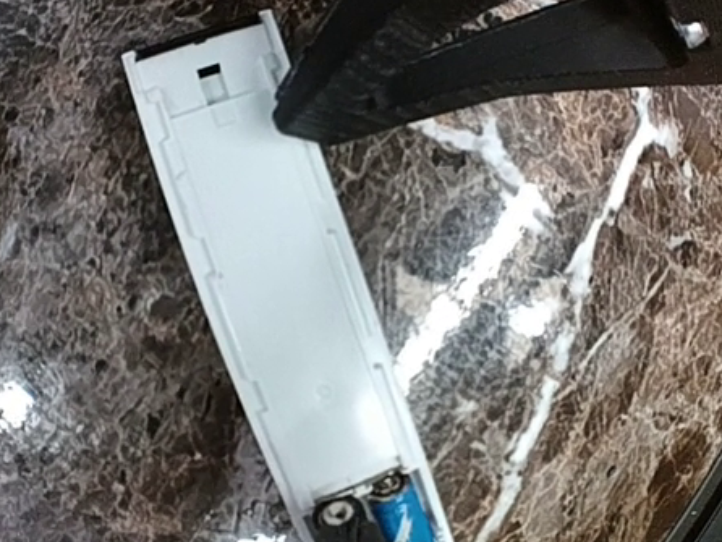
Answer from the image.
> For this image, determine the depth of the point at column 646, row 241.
About 5.7 inches.
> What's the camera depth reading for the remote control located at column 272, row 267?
About 3.8 inches.
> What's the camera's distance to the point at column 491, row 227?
About 5.2 inches.
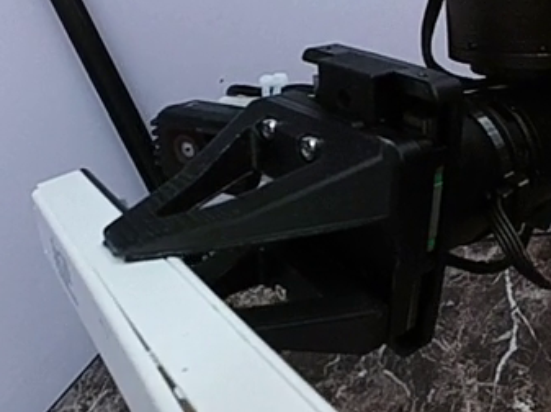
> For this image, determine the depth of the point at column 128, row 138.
About 31.8 inches.
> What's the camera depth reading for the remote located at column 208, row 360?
About 4.2 inches.
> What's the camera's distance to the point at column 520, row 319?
About 17.9 inches.
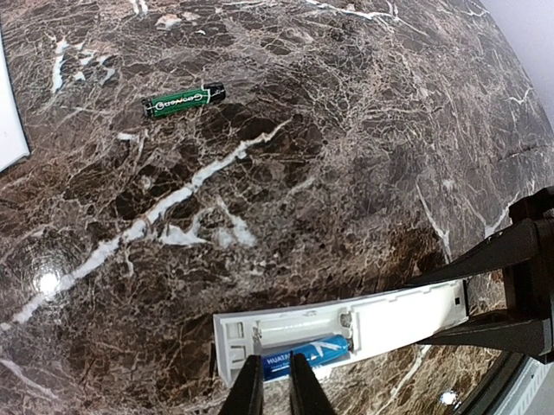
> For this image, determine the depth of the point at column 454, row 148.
About 8.3 inches.
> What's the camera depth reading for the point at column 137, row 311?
About 4.6 inches.
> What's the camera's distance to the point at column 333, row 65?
About 7.2 inches.
